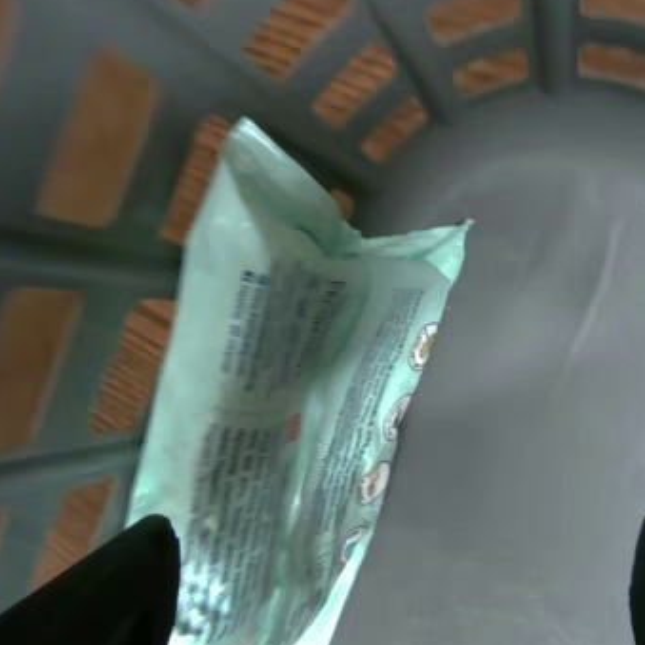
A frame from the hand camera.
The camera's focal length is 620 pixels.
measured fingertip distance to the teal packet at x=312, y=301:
4.3cm
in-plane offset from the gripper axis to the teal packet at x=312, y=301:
left: 1.3cm, up: 2.9cm
